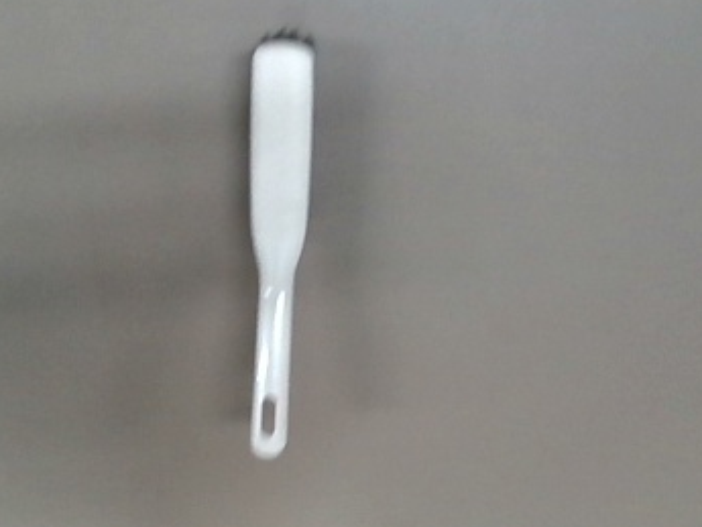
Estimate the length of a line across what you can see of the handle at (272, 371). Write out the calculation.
Physical span ~ 11.8 cm
Opposite edges: (267, 459), (277, 286)
Span in the image = sqrt((277 - 267)**2 + (459 - 286)**2) = 173 px
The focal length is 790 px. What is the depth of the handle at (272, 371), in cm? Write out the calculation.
Depth = focal length * physical span / span in the image = 790 * 11.8 / 173 = 53.9 cm
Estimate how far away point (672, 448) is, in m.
0.64
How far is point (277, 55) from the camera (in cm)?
49.9
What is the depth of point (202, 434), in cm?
63.0
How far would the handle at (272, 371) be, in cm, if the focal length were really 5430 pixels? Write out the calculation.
Depth = focal length * physical span / span in the image = 5430 * 11.8 / 173 = 370.4 cm
